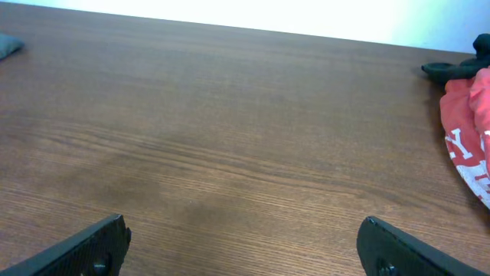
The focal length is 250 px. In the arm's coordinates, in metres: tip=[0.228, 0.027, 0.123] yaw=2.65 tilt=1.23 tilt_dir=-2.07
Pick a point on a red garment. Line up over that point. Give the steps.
Red garment: pixel (468, 142)
Where the gripper would land: below the image
Gap right in the image ≈ 0.279 m
Gap up in the image ≈ 0.171 m
Image right, in the arm's axes = (cos(yaw), sin(yaw)) = (cos(2.65), sin(2.65)) = (-0.882, 0.472)
Image up, in the arm's axes = (-sin(yaw), cos(yaw)) = (-0.472, -0.882)
Move = gap right × image right + gap up × image up = 0.279 × (-0.882, 0.472) + 0.171 × (-0.472, -0.882) = (-0.327, -0.019) m
New position = tip + move = (0.228, 0.027) + (-0.327, -0.019) = (-0.099, 0.008) m
Length of the move = √((-0.327)² + (-0.019)²) = 0.328 m
Lined up already (within 0.02 m)? 0.328 ≥ 0.02, so no
